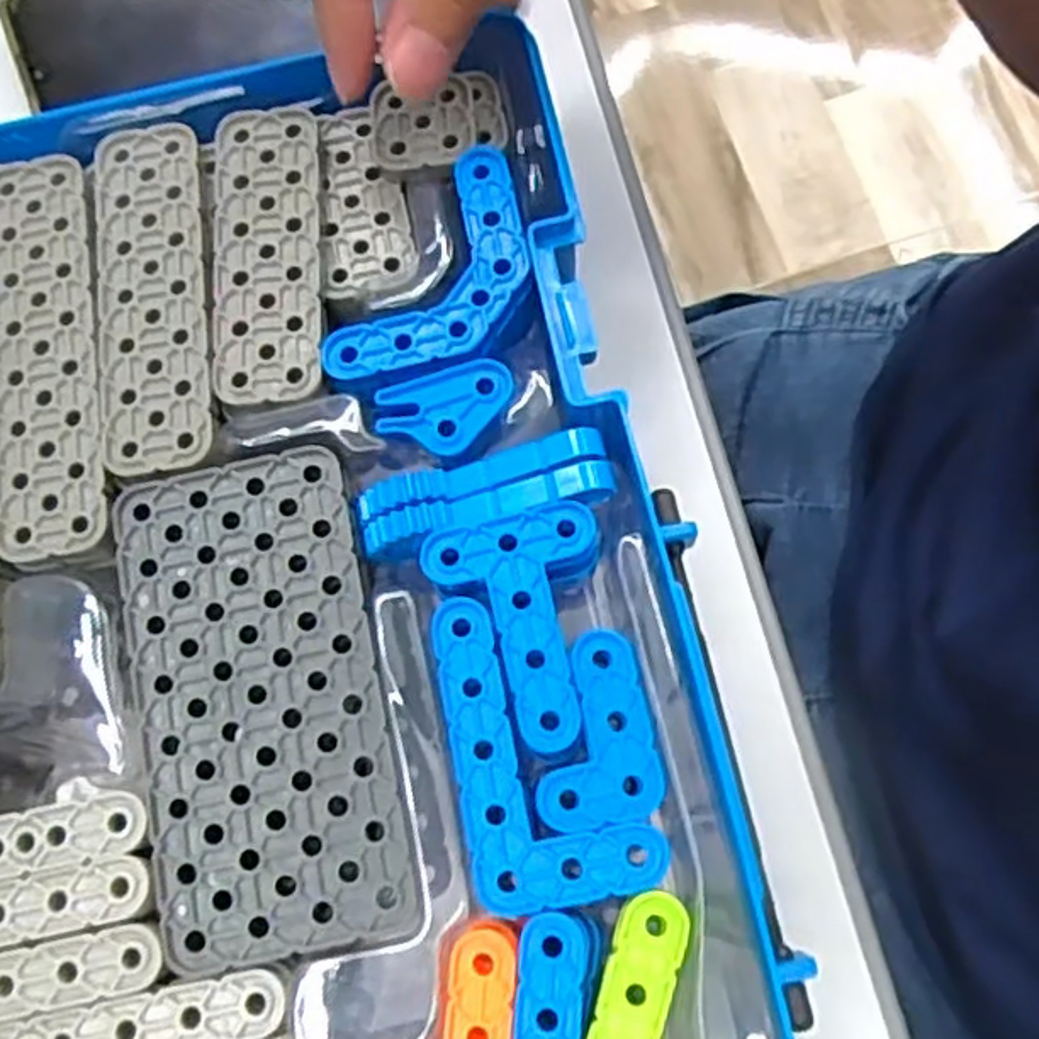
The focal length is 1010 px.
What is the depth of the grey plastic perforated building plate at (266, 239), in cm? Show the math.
Endpoints: (266, 110), (266, 403)
True size ≈ 6.9 cm
Size in the image = 403 - 110 = 293 px
Depth = focal length · true size / size in the image = 1010 · 6.9 / 293 = 23.8 cm
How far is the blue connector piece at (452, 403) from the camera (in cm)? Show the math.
Endpoints: (374, 430), (515, 387)
True size ≈ 3.2 cm
Size in the image = √((515 - 374)² + (430 - 387)²) = 147 px
Depth = focal length · true size / size in the image = 1010 · 3.2 / 147 = 22.0 cm
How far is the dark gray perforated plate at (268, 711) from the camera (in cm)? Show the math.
Endpoints: (208, 468), (298, 953)
True size ≈ 10.1 cm
Size in the image = √((298 - 208)² + (953 - 468)²) = 493 px
Depth = focal length · true size / size in the image = 1010 · 10.1 / 493 = 20.7 cm
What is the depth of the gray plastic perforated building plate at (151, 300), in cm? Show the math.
Endpoints: (142, 128), (160, 472)
True size ≈ 7.9 cm
Size in the image = √((160 - 142)² + (472 - 128)²) = 344 px
Depth = focal length · true size / size in the image = 1010 · 7.9 / 344 = 23.2 cm
